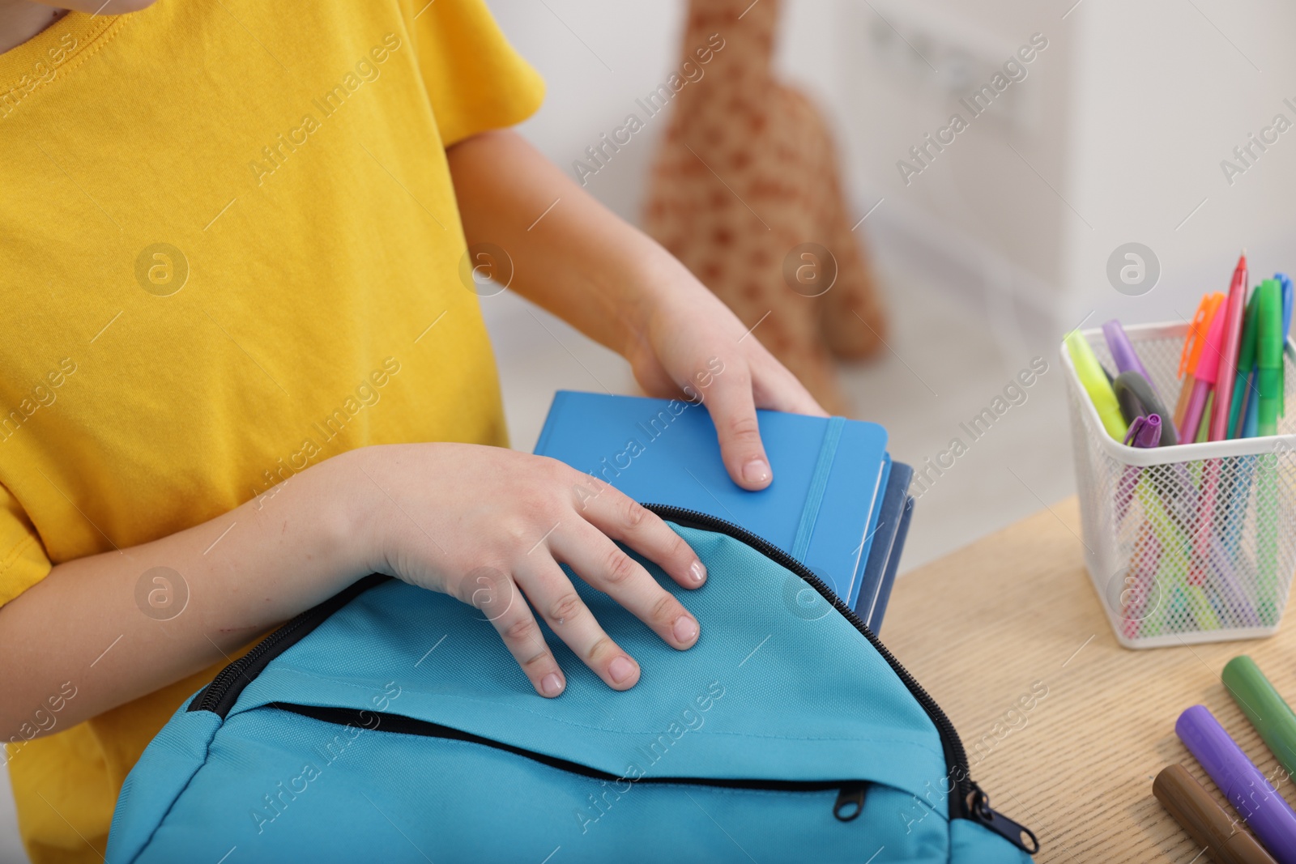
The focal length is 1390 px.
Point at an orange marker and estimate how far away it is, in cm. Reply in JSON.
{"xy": [1195, 351], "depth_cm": 55.1}
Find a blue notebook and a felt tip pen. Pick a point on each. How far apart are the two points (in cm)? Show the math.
Blue notebook: at (795, 509), depth: about 54.0 cm
Felt tip pen: at (1230, 350), depth: about 53.0 cm
Gap across the image: about 17.6 cm
Depth gap = 54.0 - 53.0 = 1.0 cm
Distance = sqrt(gap across the image^2 + depth gap^2) = sqrt(17.6^2 + 1.0^2) = 17.6 cm
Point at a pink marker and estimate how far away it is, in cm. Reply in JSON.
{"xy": [1204, 378], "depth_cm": 54.0}
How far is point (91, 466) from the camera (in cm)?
52.1
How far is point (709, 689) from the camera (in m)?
0.47
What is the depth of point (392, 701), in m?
0.48
